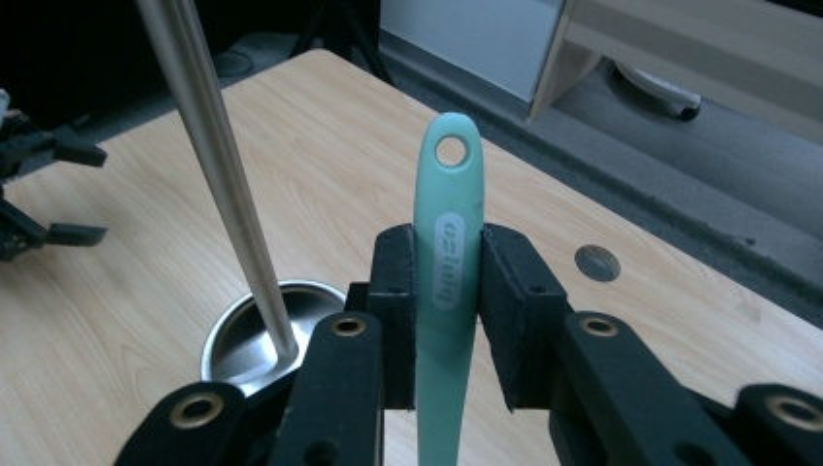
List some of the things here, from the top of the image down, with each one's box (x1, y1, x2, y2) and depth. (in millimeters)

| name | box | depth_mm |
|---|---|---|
| metal pole | [138, 0, 299, 361] | 146 |
| stainless steel bowl | [200, 280, 346, 396] | 368 |

